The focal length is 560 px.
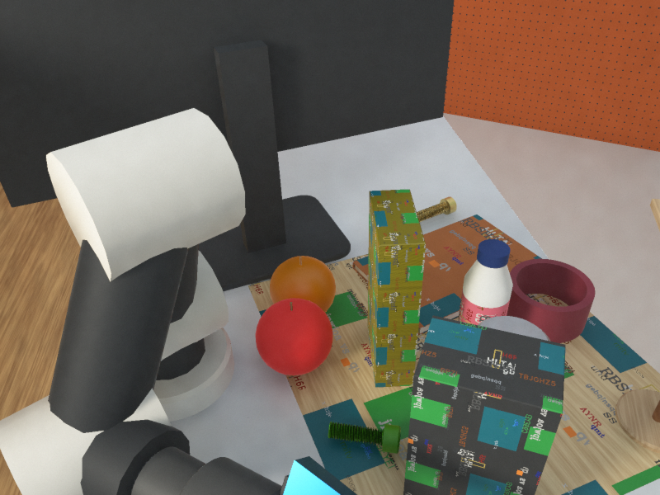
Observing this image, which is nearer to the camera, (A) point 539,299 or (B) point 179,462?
(B) point 179,462

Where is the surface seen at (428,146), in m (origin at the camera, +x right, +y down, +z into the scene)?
(0.181, -0.185, 1.023)

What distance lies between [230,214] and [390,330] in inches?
8.16

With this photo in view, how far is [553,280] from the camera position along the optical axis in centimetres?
67.4

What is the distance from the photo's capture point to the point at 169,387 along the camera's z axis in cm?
54.8

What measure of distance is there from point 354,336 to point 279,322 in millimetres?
117

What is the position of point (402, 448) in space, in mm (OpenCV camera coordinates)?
(68, 189, 524)

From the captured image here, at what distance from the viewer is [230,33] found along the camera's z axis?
2.033 ft

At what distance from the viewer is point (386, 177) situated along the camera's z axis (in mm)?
935

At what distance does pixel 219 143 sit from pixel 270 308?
0.24 metres

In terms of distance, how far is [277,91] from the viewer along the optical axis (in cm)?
67.8

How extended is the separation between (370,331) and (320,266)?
0.306 feet

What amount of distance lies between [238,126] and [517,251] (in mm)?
396

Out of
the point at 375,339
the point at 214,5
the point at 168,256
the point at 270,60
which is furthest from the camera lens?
the point at 270,60

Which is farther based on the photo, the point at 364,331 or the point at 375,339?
the point at 364,331

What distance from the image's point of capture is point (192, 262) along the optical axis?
46.0cm

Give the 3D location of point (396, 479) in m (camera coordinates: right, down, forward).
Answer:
(0.059, 0.208, 0.499)

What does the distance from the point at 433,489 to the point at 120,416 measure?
9.99 inches

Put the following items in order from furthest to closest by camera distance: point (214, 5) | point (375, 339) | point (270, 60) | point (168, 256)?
point (270, 60), point (214, 5), point (375, 339), point (168, 256)

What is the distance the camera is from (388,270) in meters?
0.49

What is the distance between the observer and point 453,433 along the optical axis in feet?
1.33

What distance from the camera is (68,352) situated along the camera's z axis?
400mm

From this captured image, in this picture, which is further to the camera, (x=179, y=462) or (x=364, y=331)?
(x=364, y=331)
